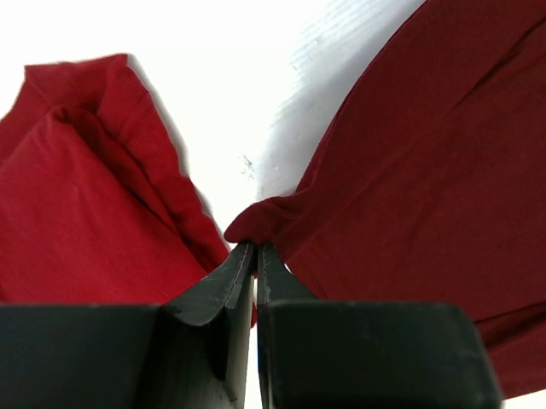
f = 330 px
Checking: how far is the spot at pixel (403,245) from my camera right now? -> 9.5 inches
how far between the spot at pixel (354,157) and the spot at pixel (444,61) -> 2.8 inches
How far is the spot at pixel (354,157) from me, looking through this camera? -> 7.6 inches
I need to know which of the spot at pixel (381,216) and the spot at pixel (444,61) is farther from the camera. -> the spot at pixel (381,216)
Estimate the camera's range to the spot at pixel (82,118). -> 8.5 inches
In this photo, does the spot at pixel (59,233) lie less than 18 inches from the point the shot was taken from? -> yes
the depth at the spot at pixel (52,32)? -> 8.7 inches
